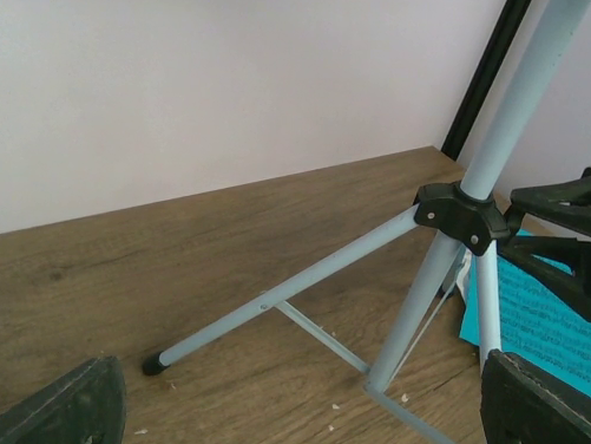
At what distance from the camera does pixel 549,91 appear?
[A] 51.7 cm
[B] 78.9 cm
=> B
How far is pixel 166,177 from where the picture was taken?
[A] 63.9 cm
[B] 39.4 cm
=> A
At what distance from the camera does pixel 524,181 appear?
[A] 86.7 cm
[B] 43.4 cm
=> A
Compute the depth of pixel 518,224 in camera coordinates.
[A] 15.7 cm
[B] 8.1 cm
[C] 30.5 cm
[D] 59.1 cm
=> C
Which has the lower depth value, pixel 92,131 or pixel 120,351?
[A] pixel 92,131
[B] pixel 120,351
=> B
